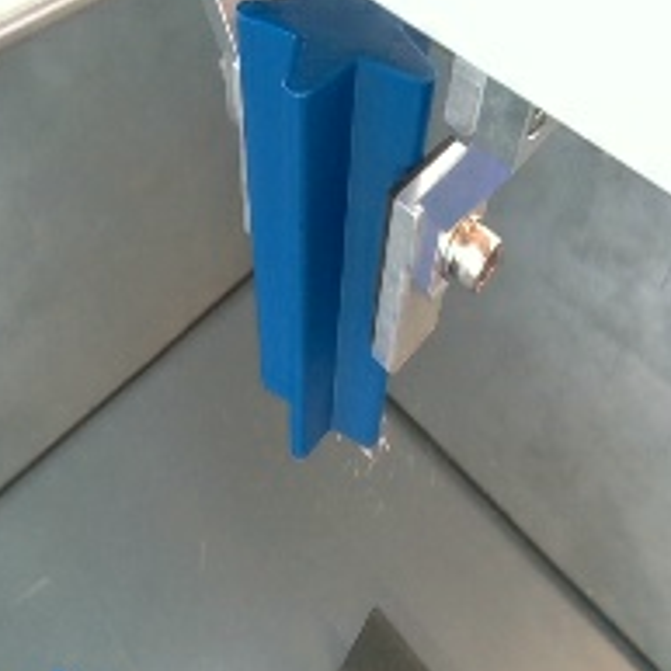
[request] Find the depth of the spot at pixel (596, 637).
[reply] 0.376 m
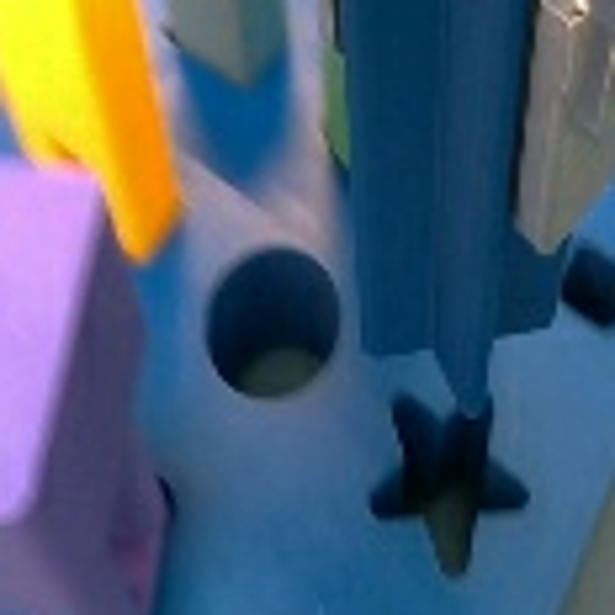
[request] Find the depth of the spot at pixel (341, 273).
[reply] 0.271 m
